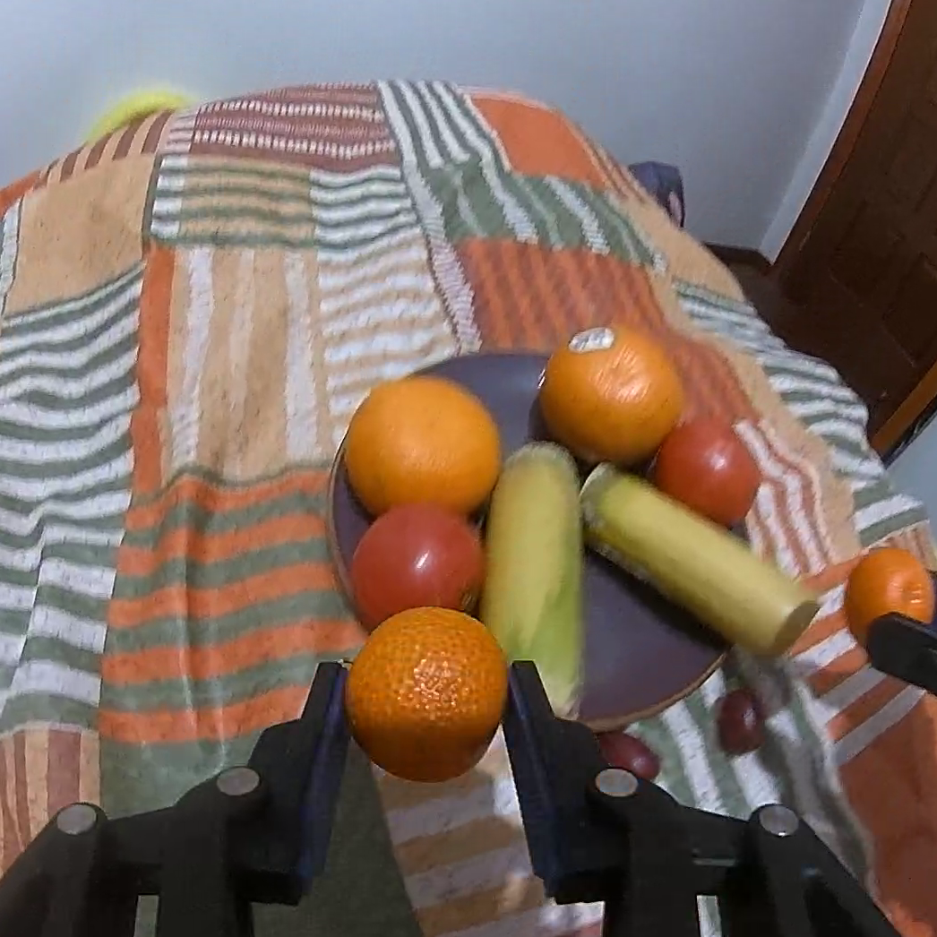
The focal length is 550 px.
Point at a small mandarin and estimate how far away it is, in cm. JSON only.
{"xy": [426, 692], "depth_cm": 10.0}
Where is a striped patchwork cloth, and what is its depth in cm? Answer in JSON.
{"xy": [71, 499], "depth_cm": 23.1}
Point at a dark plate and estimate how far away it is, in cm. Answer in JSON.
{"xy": [644, 678], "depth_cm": 19.8}
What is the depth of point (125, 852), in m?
0.061
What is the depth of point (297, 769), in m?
0.082
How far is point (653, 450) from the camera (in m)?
0.236
